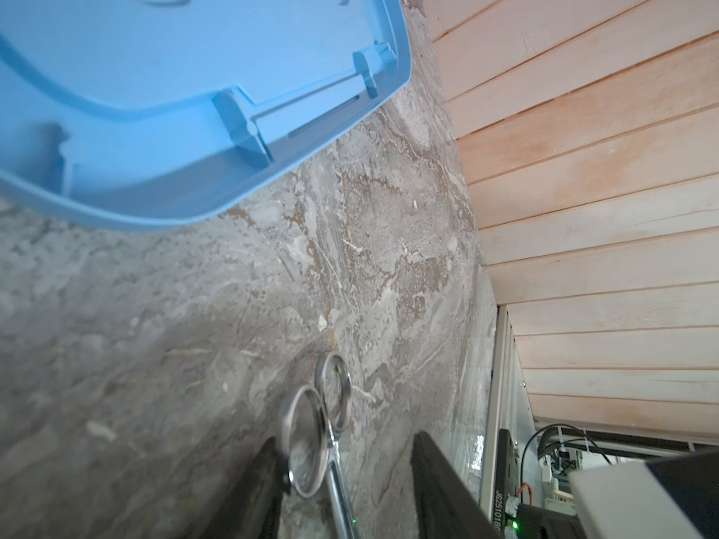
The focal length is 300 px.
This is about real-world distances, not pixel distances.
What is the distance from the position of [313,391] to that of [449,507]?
0.062 meters

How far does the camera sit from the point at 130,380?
0.221 ft

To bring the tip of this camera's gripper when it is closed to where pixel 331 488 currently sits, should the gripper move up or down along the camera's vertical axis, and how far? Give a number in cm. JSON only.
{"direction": "down", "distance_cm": 2.8}

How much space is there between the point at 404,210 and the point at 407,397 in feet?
0.384

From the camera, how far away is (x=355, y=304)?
0.492ft

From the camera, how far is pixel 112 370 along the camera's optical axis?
0.065 metres

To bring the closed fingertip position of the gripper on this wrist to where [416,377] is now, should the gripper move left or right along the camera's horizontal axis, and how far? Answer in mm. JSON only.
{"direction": "right", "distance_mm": 41}

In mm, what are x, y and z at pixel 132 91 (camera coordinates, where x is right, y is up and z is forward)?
(-55, 40, 72)

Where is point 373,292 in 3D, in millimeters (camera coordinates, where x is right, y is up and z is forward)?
(7, -12, 166)

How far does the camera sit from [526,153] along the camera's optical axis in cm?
42.9

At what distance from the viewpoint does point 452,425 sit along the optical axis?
243 millimetres

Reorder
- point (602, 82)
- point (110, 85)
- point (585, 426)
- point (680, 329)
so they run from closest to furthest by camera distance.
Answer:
1. point (110, 85)
2. point (602, 82)
3. point (680, 329)
4. point (585, 426)

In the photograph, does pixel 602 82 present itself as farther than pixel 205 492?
Yes

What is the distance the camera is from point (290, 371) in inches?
4.26

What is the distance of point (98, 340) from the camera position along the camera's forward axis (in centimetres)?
6.4

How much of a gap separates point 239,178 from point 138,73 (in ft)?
0.105

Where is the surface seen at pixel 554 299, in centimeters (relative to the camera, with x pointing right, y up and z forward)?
(32.1, -4.7, 51.2)

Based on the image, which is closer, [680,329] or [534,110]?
[534,110]

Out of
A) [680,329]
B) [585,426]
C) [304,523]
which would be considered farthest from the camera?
[585,426]

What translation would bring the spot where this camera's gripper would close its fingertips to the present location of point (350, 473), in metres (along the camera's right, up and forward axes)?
(0.000, -0.029, 0.036)

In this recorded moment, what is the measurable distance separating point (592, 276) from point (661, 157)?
164 mm

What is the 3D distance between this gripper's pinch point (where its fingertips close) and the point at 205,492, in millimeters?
40

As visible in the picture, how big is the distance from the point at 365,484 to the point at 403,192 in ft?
0.554

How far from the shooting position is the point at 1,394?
0.051 m

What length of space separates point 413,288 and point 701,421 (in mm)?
646

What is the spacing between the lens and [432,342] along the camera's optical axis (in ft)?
0.753
